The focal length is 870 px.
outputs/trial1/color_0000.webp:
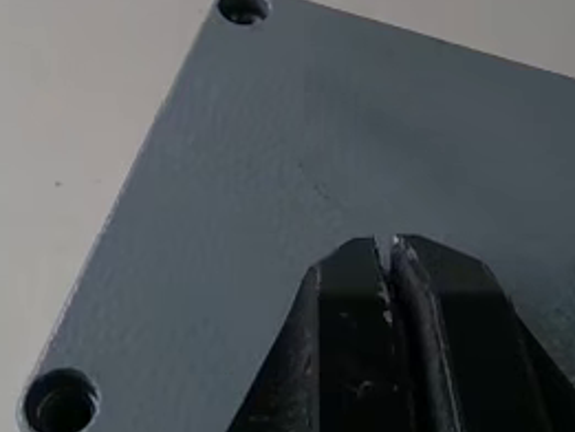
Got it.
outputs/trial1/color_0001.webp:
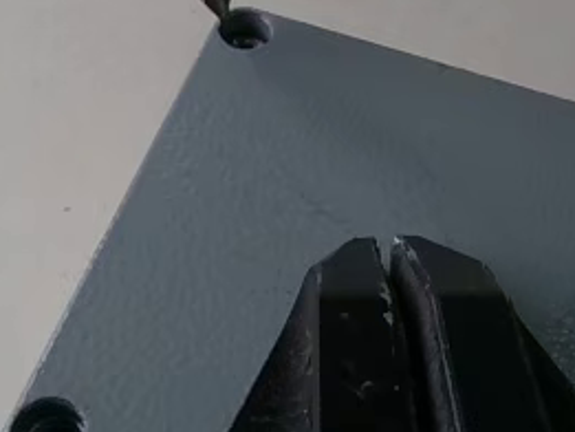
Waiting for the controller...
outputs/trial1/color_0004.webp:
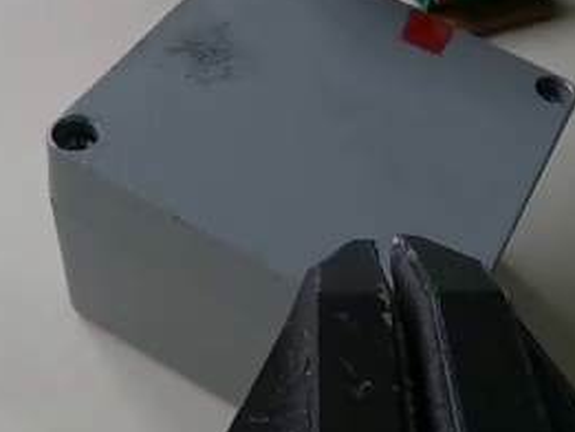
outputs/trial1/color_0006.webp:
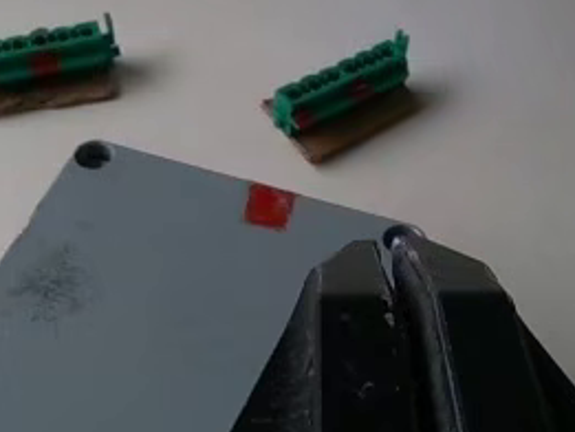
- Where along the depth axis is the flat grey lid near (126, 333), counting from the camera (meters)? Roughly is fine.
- 0.16 meters
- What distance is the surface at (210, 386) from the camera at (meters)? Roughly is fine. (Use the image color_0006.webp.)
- 0.15 meters
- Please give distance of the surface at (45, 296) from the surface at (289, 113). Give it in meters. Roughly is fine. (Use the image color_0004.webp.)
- 0.07 meters
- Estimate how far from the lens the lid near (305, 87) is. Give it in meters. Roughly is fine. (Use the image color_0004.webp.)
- 0.16 meters
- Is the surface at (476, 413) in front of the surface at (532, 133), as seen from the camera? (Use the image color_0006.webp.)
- Yes
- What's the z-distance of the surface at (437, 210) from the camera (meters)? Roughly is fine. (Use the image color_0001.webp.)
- 0.11 meters
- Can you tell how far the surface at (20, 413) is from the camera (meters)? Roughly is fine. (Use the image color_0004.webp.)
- 0.18 meters
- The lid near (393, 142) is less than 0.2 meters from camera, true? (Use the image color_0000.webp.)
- Yes
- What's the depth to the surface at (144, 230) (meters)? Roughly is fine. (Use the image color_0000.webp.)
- 0.11 meters
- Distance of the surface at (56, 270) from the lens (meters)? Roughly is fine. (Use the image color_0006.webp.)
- 0.16 meters
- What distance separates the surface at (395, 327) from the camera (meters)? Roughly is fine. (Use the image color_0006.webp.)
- 0.07 meters
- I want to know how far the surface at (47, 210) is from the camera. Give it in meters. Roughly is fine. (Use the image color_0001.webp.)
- 0.17 meters
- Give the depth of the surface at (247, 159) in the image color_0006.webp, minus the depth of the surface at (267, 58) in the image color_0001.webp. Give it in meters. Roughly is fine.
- 0.13 meters
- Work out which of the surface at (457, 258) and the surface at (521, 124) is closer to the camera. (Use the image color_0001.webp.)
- The surface at (457, 258)
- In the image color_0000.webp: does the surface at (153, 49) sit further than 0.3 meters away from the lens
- No
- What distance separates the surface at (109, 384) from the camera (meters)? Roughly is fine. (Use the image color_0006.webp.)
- 0.15 meters
